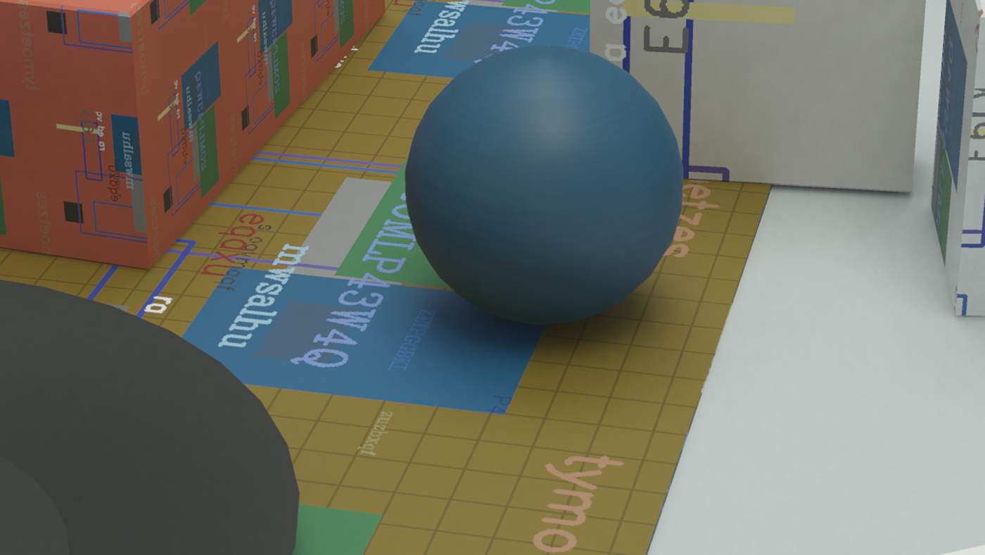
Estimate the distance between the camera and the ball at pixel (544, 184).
617 mm

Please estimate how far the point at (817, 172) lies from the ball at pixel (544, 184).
128 mm

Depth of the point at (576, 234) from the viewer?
620 mm

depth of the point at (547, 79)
626 mm

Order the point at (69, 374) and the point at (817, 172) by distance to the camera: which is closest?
The point at (69, 374)

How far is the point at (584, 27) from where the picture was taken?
821 mm

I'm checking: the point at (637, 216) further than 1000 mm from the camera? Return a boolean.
False

